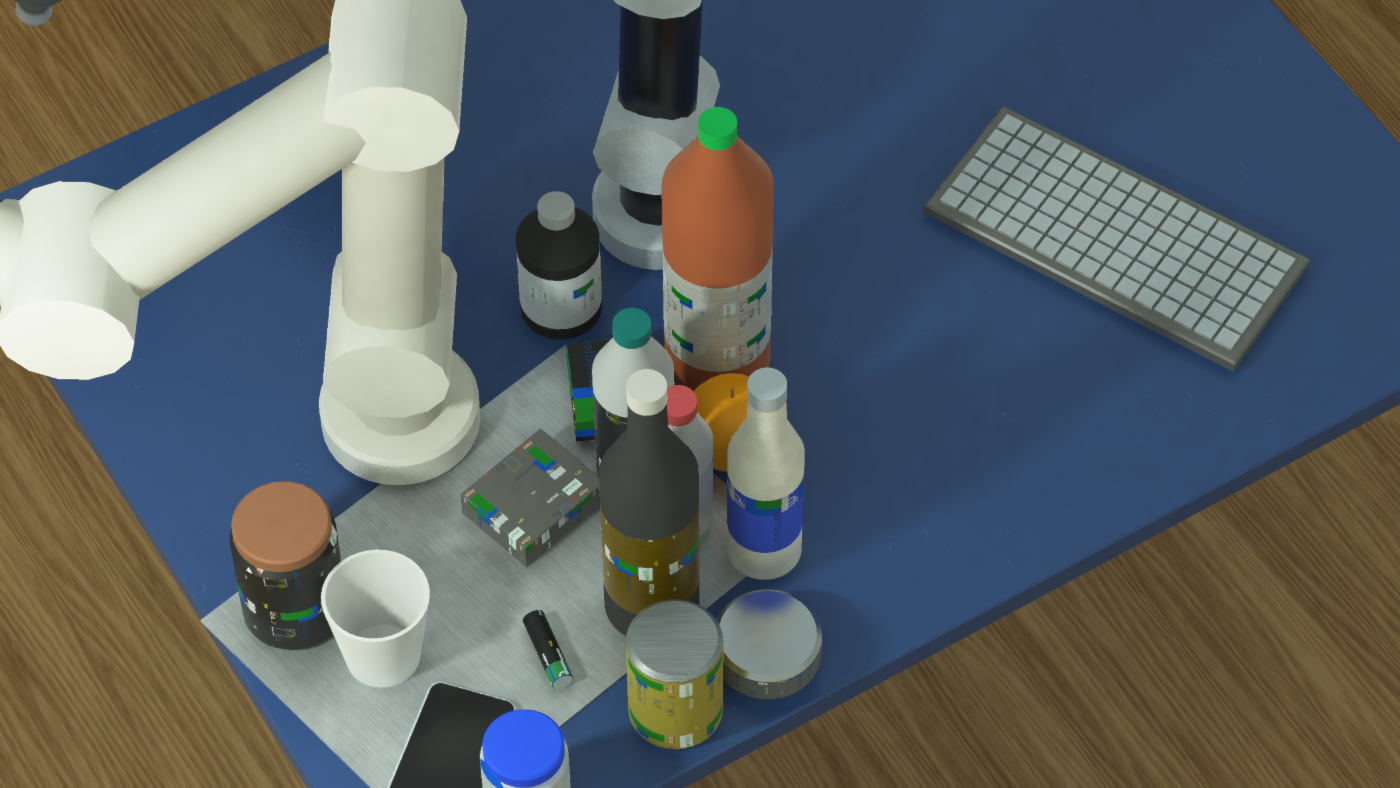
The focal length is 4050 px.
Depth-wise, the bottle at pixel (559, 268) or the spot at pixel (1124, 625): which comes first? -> The bottle at pixel (559, 268).
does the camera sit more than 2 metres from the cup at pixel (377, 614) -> Yes.
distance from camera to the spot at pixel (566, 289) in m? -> 3.31 metres.
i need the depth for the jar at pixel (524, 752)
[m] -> 3.04 metres.
